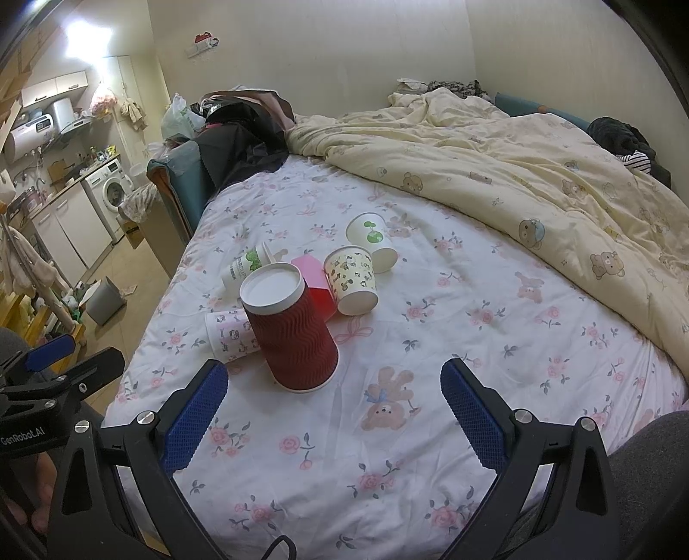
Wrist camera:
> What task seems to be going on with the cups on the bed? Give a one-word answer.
Sorting
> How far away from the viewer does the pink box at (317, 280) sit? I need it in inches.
13.1 inches.
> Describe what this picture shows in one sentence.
Two gripper jaws with blue pads reach over a bed with a floral sheet, where several paper cups lie in a group near a rumpled cream blanket, with a washing machine visible in the background.
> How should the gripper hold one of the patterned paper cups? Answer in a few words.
Gently, without crushing it.
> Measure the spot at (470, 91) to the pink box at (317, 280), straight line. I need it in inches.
64.4 inches.
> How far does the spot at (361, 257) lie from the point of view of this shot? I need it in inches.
13.5 inches.
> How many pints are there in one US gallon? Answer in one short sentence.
There are eight pints in one US gallon.
